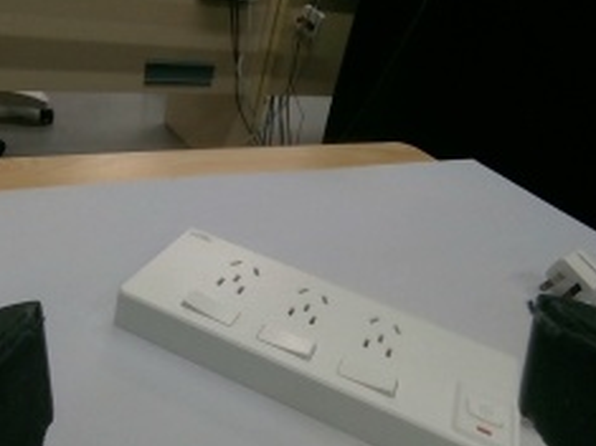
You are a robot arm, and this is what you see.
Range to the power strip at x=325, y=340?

29.2 cm

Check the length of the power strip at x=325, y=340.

21.0 cm

